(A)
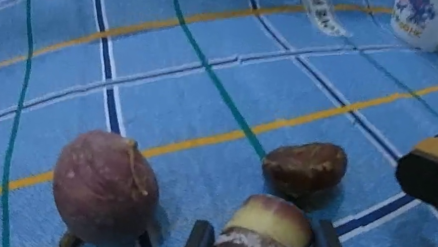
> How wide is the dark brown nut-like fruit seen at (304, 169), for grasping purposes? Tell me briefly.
About 2.5 centimetres.
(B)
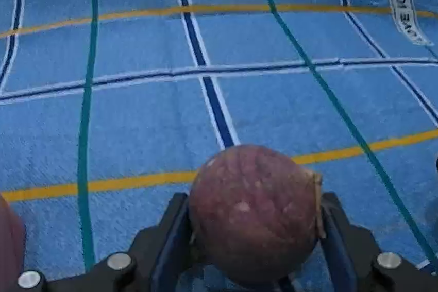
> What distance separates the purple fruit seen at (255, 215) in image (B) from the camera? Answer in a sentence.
I'd say 9.1 centimetres.
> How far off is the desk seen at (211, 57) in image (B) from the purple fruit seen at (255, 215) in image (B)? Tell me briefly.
roughly 14.7 centimetres
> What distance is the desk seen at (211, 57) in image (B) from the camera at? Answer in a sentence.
It's roughly 21.6 centimetres from the lens.
